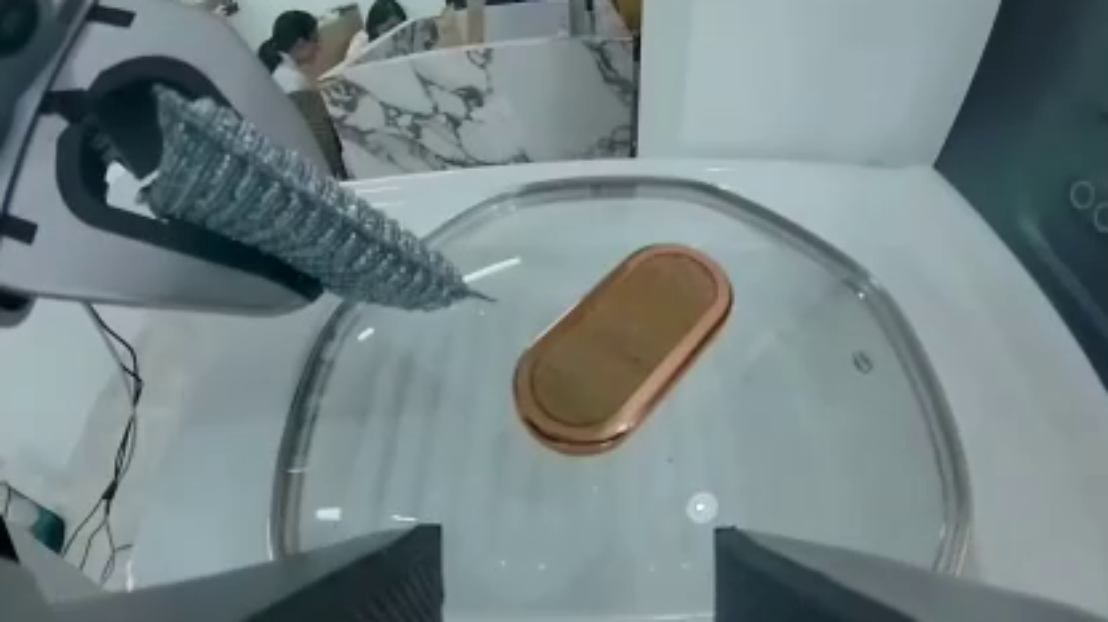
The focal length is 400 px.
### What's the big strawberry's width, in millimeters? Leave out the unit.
Big strawberry not visible.

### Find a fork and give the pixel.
No fork visible.

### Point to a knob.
column 628, row 345

